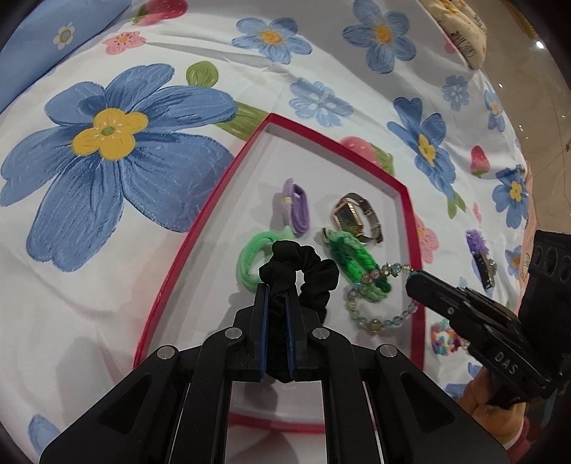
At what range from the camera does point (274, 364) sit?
102 mm

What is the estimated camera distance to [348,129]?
310 mm

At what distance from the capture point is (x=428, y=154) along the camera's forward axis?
1.369 feet

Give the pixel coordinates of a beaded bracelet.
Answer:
[378,307]

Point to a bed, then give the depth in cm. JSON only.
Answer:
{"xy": [107, 286], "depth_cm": 10.8}

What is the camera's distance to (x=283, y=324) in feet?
0.350

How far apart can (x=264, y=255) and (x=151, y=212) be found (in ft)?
0.303

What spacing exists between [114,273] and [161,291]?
0.042 metres

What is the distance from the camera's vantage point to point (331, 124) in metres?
0.306

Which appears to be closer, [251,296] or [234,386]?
[234,386]

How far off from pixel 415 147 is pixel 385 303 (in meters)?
0.396

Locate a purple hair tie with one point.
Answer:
(296, 211)

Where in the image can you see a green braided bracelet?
(357, 261)

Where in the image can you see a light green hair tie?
[250,264]

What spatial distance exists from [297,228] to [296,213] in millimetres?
13

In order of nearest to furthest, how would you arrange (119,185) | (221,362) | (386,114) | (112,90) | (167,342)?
1. (221,362)
2. (167,342)
3. (119,185)
4. (112,90)
5. (386,114)

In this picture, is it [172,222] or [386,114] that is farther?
[386,114]

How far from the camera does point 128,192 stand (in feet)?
0.469

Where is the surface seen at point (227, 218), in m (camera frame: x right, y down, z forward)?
(-0.038, -0.013, 0.172)

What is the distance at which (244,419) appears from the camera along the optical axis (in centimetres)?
9.5

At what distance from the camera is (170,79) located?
208 mm

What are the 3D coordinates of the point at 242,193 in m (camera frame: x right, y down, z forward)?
(-0.028, -0.037, 0.190)

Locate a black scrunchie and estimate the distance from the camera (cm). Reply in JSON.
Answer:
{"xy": [306, 270], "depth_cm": 12.6}
